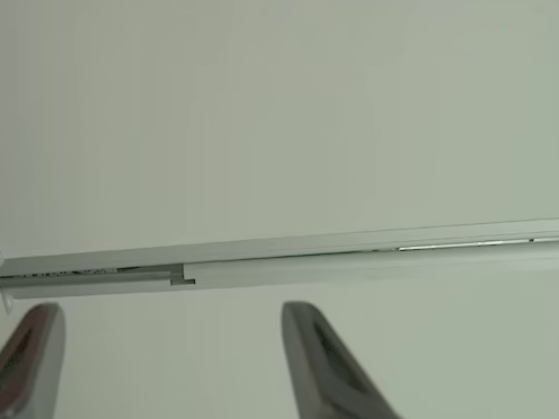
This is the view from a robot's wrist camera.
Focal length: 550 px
Question: camera to the spot at (124, 28) distance pls
No need to be exact.
Answer: I'd say 63 cm.

Question: depth of the spot at (484, 134)
No need to be exact.
Answer: 75 cm from the camera.

Question: Which is closer to the camera if you compare the spot at (227, 308) and the spot at (62, 37)?
Answer: The spot at (62, 37) is the nearer one.

Question: the spot at (149, 119) vs the spot at (233, 340), which is further away
Answer: The spot at (233, 340) is the more distant one.

Question: What's the camera's distance to the spot at (5, 290)? No need to be exact.
Answer: Its depth is about 73 cm.

Question: Please compute the straight-line distance between the spot at (124, 28) and the spot at (233, 340). No need to be exact.
Answer: About 45 cm.

Question: The spot at (149, 119) from the spot at (62, 37), distance? No need to be exact.
Answer: 13 cm or so.

